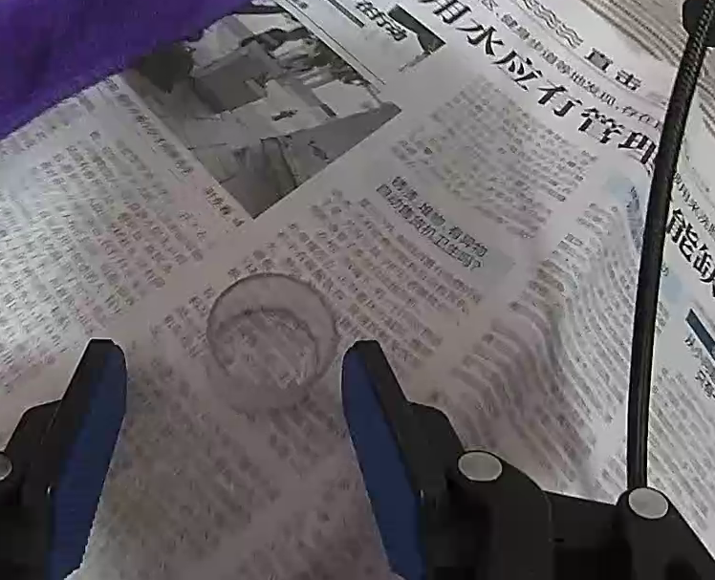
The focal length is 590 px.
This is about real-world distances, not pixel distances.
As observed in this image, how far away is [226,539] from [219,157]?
0.10m

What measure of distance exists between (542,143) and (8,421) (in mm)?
170

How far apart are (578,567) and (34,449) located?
0.08 metres

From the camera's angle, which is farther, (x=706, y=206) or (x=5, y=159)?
(x=706, y=206)

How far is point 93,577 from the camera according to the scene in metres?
0.10

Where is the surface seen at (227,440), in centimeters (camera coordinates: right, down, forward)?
(-2.7, 3.4, 12.4)

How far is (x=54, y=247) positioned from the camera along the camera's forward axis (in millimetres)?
129

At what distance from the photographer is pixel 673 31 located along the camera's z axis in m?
0.24

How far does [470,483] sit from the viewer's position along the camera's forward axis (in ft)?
0.27

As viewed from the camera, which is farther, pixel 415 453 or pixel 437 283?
pixel 437 283

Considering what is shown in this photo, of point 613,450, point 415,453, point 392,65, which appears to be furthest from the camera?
point 392,65

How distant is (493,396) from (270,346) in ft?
0.18

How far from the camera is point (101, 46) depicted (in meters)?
0.14

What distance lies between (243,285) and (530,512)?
88 mm

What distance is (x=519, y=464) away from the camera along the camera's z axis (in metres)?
0.14

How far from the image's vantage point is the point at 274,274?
0.466ft

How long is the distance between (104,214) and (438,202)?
0.294 ft

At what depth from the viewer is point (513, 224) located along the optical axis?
0.16 m

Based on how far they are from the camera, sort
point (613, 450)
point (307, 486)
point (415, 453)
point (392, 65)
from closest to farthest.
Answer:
point (415, 453)
point (307, 486)
point (613, 450)
point (392, 65)

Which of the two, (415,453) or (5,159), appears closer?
(415,453)

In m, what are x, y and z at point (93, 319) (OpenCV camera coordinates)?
(-0.060, 0.008, 0.126)

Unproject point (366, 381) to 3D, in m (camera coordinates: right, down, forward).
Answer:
(0.002, 0.017, 0.108)

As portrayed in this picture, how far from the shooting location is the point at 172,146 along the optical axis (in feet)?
0.49
